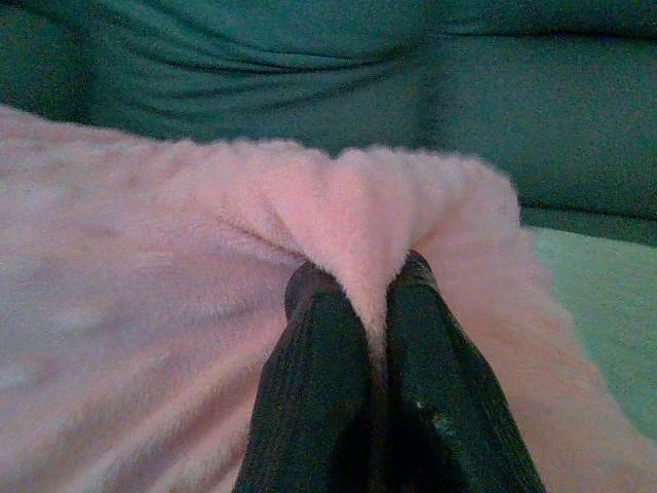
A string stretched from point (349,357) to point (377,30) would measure 54.3 centimetres.
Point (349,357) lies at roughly 6.2 centimetres from the camera.
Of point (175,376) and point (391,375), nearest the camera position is point (391,375).
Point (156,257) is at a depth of 10.6 centimetres.
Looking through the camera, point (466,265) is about 12.4 centimetres away.
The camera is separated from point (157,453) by 8.2 centimetres.
